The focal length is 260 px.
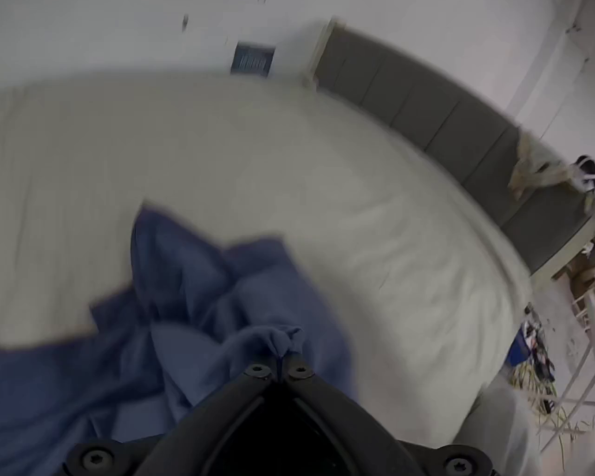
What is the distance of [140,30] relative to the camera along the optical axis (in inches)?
23.15

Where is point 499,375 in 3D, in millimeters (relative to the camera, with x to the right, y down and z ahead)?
(361, 242, 340)

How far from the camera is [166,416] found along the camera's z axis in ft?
0.521

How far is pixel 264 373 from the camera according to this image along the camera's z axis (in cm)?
8.8

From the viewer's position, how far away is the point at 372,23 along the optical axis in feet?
3.413

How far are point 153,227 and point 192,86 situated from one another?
55.4 centimetres

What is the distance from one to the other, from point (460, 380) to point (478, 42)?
2.503 metres

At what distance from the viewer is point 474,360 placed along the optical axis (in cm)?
34.3

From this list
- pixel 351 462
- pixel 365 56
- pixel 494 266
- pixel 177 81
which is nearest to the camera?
pixel 351 462

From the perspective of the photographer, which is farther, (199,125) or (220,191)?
(199,125)

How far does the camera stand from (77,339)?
0.558 ft

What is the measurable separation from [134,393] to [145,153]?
0.347m

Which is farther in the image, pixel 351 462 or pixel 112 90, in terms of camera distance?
pixel 112 90

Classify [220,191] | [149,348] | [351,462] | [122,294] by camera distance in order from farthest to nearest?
[220,191] > [122,294] > [149,348] > [351,462]

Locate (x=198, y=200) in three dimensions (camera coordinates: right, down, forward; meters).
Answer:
(-0.134, -0.051, 0.341)

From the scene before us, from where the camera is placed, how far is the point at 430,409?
26.4 centimetres

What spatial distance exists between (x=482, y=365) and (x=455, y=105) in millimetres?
660

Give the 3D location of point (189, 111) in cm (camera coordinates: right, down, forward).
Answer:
(-23.1, -27.5, 49.8)

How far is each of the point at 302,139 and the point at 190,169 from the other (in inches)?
11.24

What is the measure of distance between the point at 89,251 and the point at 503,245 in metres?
0.845

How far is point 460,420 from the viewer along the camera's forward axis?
26.5 centimetres

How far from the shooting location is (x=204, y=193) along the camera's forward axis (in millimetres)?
353

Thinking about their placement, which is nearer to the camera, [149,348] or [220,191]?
[149,348]
